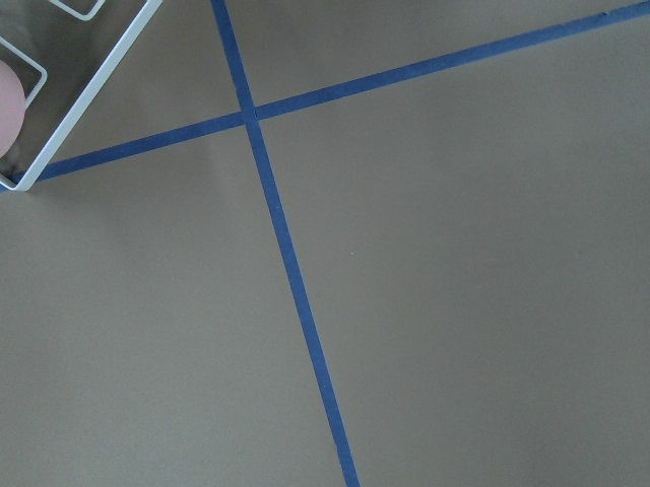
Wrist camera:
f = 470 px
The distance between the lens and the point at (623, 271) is 35.0 cm.
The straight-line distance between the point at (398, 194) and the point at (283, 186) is 8.3 cm.
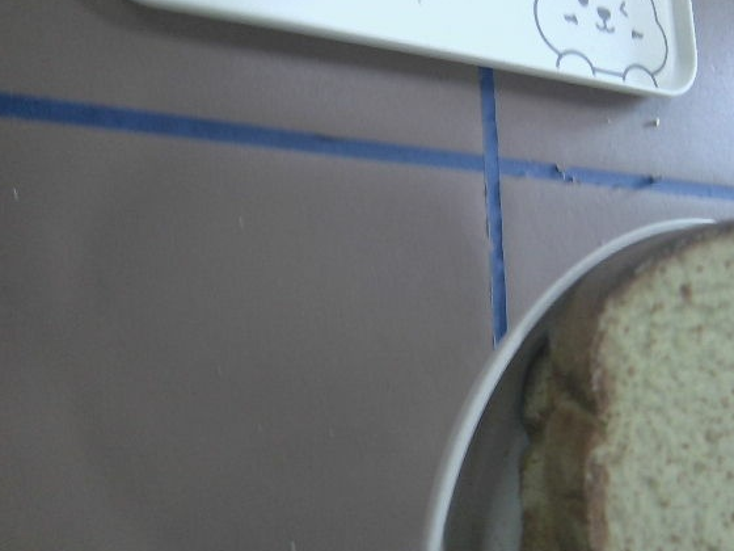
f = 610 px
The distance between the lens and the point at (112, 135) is 25.5 cm.
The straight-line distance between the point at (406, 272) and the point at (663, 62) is 24.7 cm.
